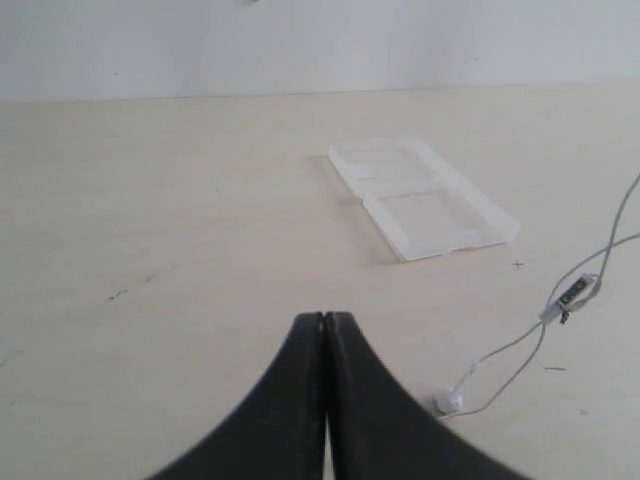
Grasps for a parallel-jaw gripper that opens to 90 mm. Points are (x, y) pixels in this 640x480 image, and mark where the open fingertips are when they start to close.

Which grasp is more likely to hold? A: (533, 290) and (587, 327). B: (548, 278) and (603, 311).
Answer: B

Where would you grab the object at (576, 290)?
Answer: [[556, 283], [594, 306]]

